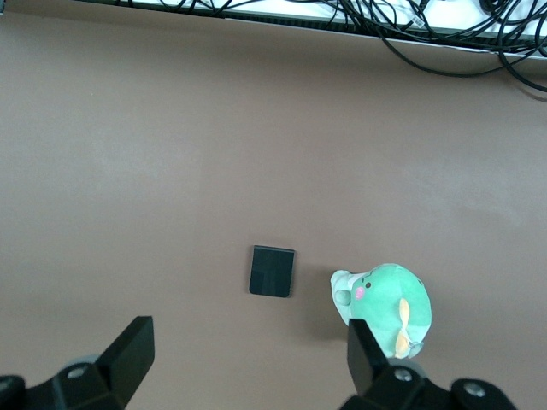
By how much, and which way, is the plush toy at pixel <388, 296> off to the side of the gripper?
15.5 centimetres right.

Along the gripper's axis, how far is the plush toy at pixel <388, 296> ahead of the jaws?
24.3 centimetres.

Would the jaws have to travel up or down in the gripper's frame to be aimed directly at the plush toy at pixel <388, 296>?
Down.

